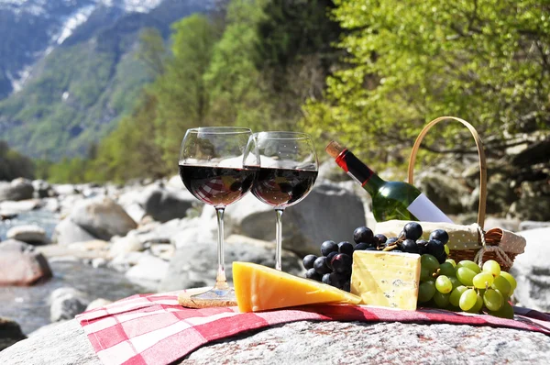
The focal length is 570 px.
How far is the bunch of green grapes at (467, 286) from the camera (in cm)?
165.5
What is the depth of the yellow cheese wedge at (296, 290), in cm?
156.4
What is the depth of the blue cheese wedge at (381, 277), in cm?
160.7
